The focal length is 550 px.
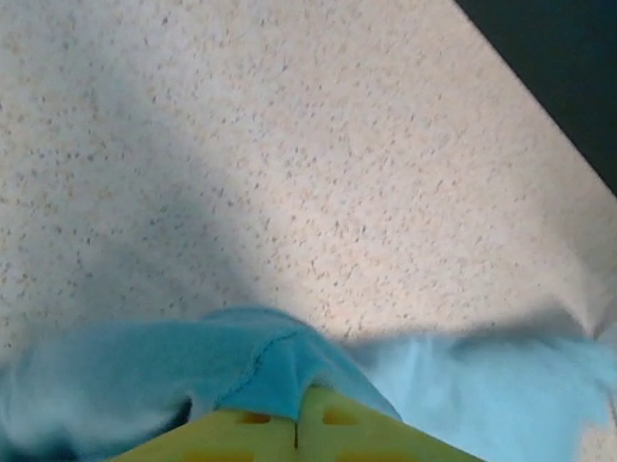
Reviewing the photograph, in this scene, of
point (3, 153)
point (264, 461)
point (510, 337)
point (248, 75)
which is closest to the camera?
point (264, 461)

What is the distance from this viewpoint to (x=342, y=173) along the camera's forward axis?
42.8cm

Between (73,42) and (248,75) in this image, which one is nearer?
(73,42)

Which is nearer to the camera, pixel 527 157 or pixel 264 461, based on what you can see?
pixel 264 461

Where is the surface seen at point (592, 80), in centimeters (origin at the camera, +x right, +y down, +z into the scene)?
(28.3, -15.0, 54.8)

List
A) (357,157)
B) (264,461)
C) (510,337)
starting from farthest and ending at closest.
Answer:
(510,337)
(357,157)
(264,461)

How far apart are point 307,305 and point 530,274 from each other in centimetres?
27.2

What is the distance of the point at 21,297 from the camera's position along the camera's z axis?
0.289 m

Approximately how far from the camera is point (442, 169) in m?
0.496

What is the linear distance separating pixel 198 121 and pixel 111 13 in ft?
0.282

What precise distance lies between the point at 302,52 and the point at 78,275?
0.237m

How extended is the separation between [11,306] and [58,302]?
0.077ft

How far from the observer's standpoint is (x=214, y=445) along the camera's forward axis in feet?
0.235

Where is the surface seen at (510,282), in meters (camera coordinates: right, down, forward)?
(0.193, 0.050, 0.530)

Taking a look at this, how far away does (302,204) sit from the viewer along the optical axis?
403 millimetres

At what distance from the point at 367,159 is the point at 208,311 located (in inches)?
7.21

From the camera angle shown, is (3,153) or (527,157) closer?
(3,153)

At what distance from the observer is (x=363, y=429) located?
0.076 metres

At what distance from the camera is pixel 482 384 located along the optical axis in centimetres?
47.3

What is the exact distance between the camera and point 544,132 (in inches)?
23.57

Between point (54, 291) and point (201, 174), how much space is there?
11.7 centimetres

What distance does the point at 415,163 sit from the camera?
1.562ft

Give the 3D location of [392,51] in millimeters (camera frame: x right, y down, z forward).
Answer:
(74, -158, 478)
